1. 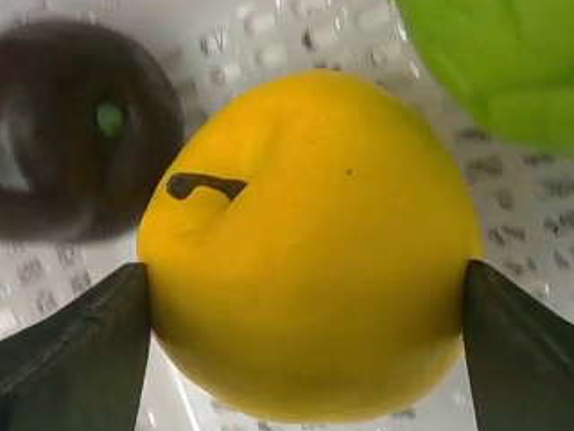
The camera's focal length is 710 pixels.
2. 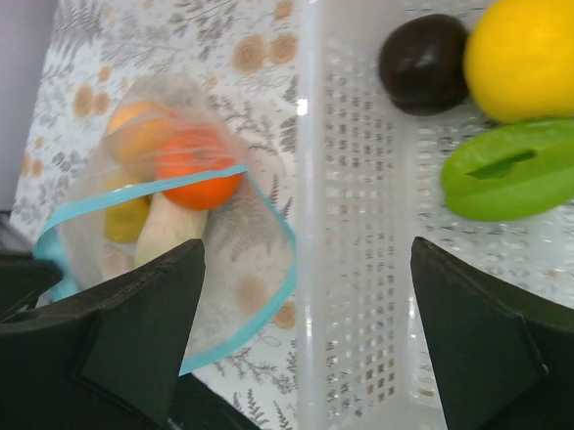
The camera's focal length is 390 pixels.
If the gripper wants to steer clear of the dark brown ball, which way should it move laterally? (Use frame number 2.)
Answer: Left.
